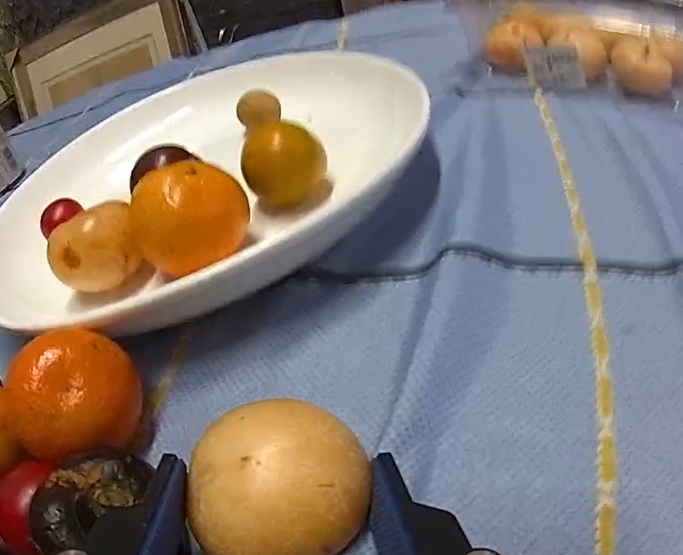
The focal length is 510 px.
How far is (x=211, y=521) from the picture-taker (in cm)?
10.5

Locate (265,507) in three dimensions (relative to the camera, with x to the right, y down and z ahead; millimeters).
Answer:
(-16, 51, 103)

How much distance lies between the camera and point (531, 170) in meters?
0.226

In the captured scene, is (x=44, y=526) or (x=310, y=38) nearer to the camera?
(x=44, y=526)

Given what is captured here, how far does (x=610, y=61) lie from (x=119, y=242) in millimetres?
308

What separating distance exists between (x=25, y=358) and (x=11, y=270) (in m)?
0.126

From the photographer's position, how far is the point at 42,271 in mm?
242

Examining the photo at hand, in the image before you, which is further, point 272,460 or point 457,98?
point 457,98

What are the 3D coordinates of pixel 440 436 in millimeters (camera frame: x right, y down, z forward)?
(29, 44, 135)

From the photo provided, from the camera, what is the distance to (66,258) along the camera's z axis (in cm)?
18.4

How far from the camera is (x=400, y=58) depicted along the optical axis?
375 millimetres

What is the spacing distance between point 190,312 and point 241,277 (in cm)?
2.3

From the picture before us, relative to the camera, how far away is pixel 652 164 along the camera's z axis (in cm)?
21.3

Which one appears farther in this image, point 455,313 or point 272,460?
point 455,313

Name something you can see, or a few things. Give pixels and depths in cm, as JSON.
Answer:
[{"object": "matching matte tan round fruit", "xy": [280, 489], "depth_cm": 10.5}]

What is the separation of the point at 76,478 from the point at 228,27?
137.2cm

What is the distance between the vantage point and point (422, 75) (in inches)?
13.30

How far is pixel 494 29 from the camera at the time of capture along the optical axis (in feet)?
1.042
